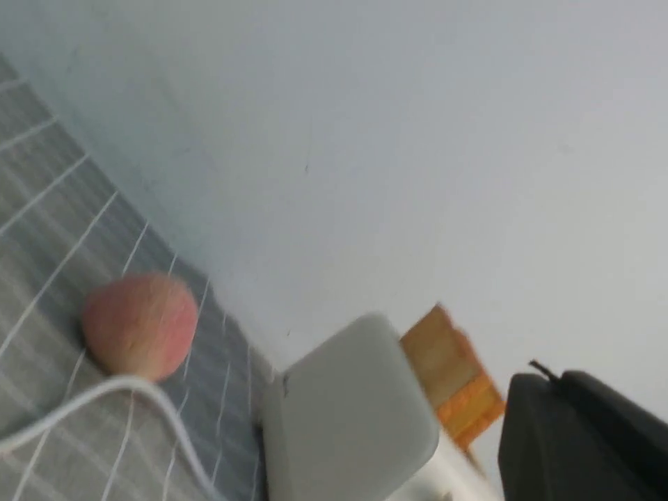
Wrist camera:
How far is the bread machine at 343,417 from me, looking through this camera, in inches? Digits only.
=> 21.7
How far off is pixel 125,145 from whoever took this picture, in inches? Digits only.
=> 28.0
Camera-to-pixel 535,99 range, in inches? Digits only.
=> 29.3
